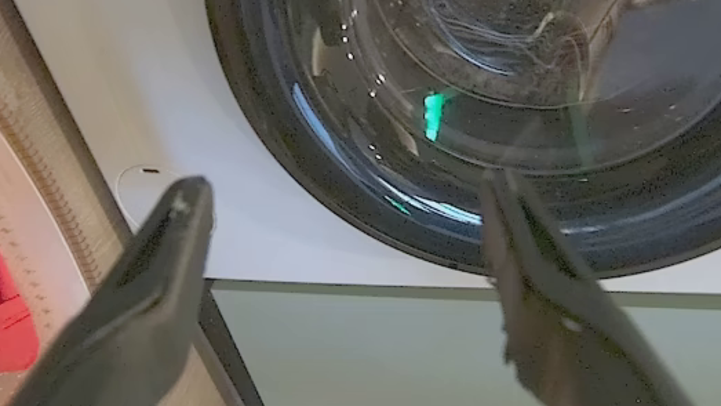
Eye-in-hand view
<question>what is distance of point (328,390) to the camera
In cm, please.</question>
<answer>92.3 centimeters.</answer>
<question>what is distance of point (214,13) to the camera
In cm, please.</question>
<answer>49.3 centimeters.</answer>
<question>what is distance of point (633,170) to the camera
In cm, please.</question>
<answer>54.6 centimeters.</answer>
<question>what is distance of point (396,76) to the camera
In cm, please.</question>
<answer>54.0 centimeters.</answer>
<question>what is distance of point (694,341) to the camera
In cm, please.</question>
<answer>70.4 centimeters.</answer>
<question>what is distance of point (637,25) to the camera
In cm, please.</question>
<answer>48.7 centimeters.</answer>
